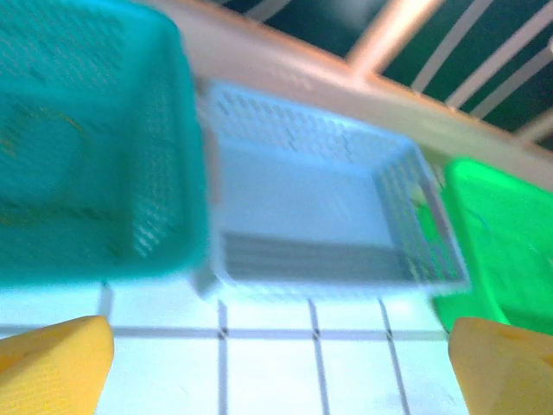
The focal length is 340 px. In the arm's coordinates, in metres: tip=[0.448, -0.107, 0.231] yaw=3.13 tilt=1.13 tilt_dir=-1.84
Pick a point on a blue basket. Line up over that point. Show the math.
Blue basket: at (302, 216)
Spot straight below the gripper: (140, 402)
Error right in the image ≈ 0.144 m
Error up in the image ≈ 0.204 m
Image right, in the arm's axes = (cos(yaw), sin(yaw)) = (cos(3.13), sin(3.13)) = (-1.000, 0.012)
Image up, in the arm's axes = (-sin(yaw), cos(yaw)) = (-0.012, -1.000)
Move = error right × image right + error up × image up = 0.144 × (-1.000, 0.012) + 0.204 × (-0.012, -1.000) = (-0.146, -0.202) m
New position = tip + move = (0.448, -0.107) + (-0.146, -0.202) = (0.302, -0.309) m
Distance to move = √((-0.146)² + (-0.202)²) = 0.249 m
Already lined up (within 0.02 m)? 0.249 ≥ 0.02, so no
